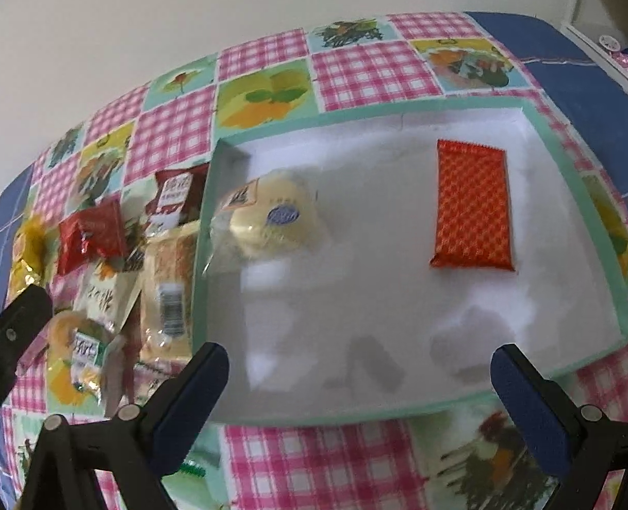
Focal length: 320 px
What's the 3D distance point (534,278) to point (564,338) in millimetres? It comes to 49 mm.
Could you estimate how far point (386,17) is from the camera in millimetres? It's roughly 356 mm from the lens.
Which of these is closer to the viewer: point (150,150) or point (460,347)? Point (460,347) is nearer.
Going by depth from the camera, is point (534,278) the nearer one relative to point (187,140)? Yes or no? Yes.
